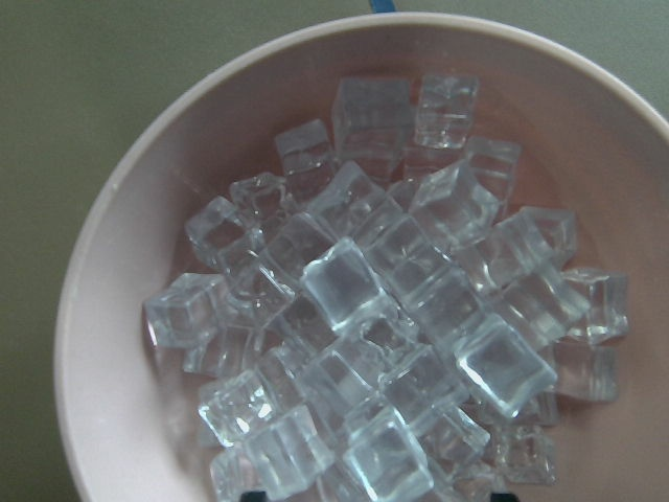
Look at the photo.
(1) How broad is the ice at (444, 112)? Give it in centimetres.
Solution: about 1.9 centimetres
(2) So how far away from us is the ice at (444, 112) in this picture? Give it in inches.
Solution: about 6.5 inches
